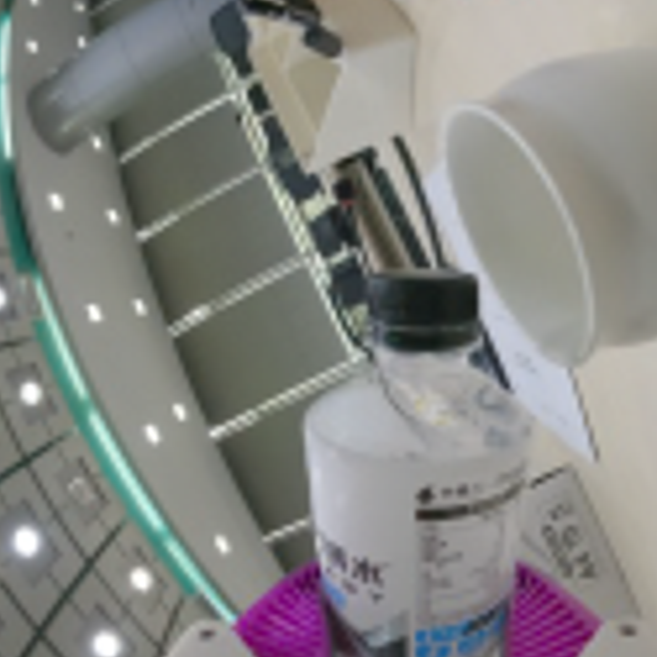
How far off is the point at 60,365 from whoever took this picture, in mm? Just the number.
3086

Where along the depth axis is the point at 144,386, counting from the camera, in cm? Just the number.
432.4

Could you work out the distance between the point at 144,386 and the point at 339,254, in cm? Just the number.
251.5

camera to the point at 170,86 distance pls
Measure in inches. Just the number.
229.4

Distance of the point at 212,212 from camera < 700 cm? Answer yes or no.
yes

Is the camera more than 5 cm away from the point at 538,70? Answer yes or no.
yes

